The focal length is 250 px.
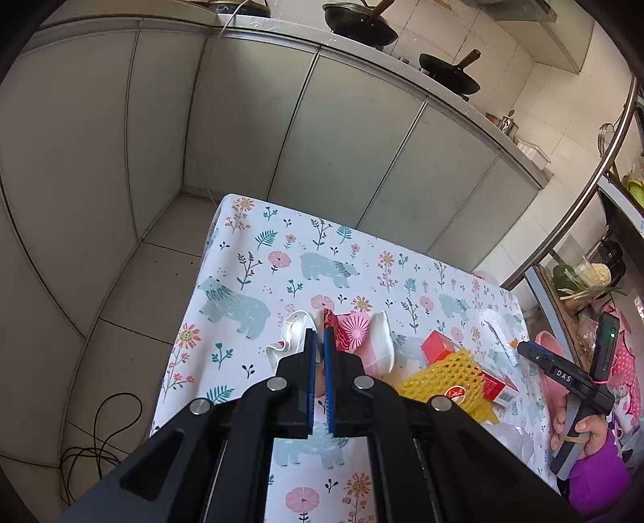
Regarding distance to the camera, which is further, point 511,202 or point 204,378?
point 511,202

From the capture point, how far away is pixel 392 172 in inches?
34.15

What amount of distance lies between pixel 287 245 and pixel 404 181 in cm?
80.3

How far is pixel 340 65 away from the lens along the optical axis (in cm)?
57.8

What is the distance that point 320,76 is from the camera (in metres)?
0.607

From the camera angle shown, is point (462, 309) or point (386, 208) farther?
point (386, 208)

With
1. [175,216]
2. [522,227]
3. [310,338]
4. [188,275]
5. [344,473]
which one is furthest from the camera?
[522,227]

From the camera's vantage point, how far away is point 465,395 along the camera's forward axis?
160 millimetres

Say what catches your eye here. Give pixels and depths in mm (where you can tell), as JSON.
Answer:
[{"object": "clear bag", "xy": [519, 435]}, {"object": "yellow net", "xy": [446, 382]}, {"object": "red box", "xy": [438, 348], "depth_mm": 201}, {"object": "wrapper", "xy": [345, 329], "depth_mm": 160}]

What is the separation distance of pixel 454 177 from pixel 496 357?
833mm

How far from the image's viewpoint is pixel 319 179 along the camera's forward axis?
2.957 ft

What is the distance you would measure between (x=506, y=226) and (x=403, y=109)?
0.815m

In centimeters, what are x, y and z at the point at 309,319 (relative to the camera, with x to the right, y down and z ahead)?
(-0.6, 2.5, 13.3)

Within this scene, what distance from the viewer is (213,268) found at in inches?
7.85

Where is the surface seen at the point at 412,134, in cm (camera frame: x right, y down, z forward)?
(33.2, -49.7, 74.6)

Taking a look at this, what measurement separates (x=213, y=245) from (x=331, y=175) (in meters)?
0.768

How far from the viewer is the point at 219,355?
0.162 m

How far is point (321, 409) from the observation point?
0.533 ft
